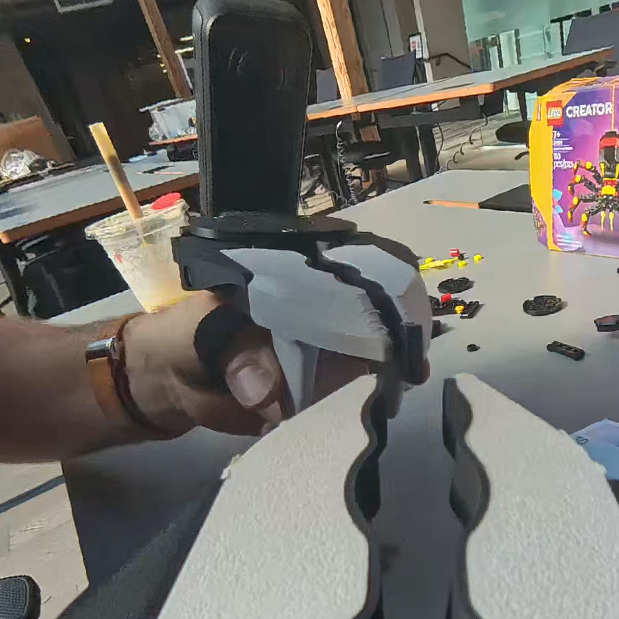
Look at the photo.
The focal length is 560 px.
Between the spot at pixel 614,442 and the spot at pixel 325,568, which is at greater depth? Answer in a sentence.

From the camera's viewpoint, the farther of the spot at pixel 614,442 and the spot at pixel 325,568 is the spot at pixel 614,442.

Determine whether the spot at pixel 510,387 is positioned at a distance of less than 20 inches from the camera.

yes

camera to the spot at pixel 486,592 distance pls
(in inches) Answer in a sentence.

From where the picture was taken, the spot at pixel 486,592 is about 2.5 inches away.

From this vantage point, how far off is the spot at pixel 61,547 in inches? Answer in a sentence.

The range from the camera to the spot at pixel 61,547 is 65.1 inches.

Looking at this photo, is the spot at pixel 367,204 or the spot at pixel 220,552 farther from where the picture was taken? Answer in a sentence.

Checking the spot at pixel 367,204 against the spot at pixel 220,552, the farther from the camera turns out to be the spot at pixel 367,204.

